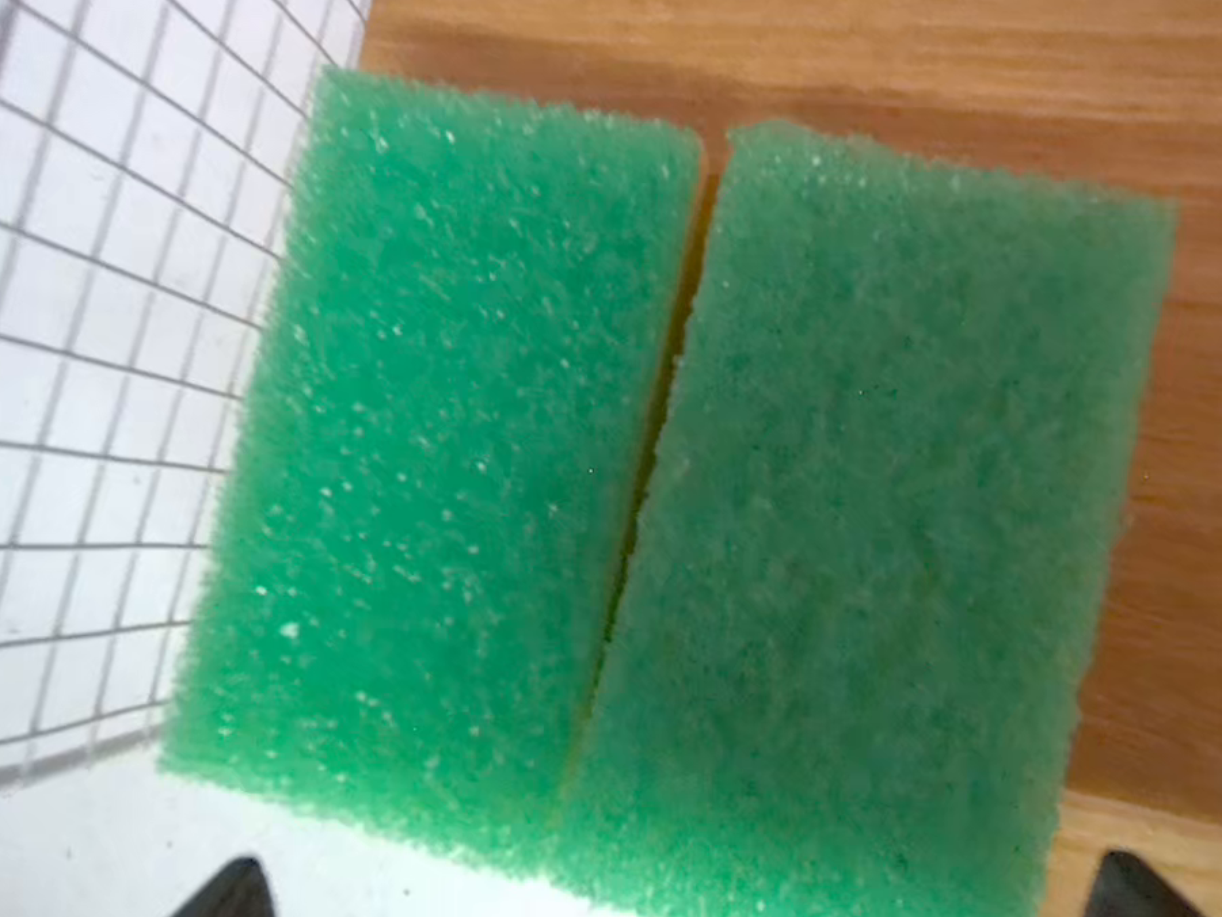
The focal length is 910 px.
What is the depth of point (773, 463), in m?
0.143
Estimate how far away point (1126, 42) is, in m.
0.159
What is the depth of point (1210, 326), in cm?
15.0
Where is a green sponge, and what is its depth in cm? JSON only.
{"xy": [813, 805], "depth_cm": 13.4}
